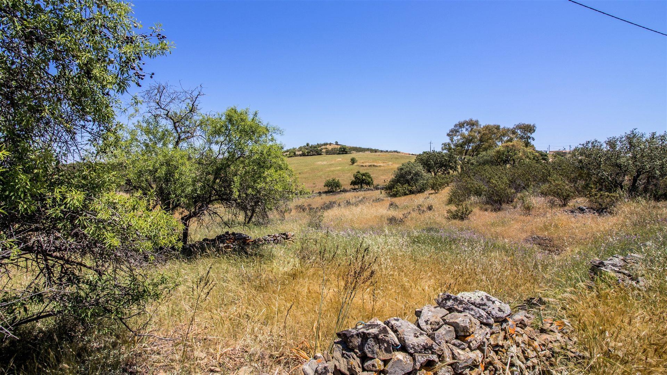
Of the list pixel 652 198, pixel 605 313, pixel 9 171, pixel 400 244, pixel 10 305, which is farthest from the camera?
pixel 652 198

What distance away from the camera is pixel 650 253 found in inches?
215

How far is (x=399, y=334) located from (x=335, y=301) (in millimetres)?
1733

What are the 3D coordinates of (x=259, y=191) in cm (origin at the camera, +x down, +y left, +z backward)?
(11, 218, -833)

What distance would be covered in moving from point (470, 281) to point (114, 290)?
5796 mm

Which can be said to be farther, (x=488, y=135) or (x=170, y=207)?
(x=488, y=135)

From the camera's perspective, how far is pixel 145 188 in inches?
295

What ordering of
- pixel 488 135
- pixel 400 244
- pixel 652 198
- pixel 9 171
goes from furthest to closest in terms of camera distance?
pixel 488 135 → pixel 652 198 → pixel 400 244 → pixel 9 171

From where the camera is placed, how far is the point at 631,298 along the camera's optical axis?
379 centimetres

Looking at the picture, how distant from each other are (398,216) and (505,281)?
12250 mm

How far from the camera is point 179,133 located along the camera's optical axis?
29.9ft

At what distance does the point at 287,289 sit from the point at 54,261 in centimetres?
312

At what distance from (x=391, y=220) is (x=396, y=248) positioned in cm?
933

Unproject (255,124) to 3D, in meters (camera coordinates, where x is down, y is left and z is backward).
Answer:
(-1.87, 2.34, -8.44)

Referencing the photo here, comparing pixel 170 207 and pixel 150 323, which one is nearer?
pixel 150 323

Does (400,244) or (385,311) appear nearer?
(385,311)

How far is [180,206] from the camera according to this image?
8242 mm

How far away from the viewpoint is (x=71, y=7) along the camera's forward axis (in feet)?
9.64

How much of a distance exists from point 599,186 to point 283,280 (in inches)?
733

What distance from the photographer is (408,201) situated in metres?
23.8

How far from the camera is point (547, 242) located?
10484 millimetres

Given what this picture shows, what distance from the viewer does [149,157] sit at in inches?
290

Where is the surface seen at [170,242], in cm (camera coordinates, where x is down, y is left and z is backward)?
(79, 234, -405)
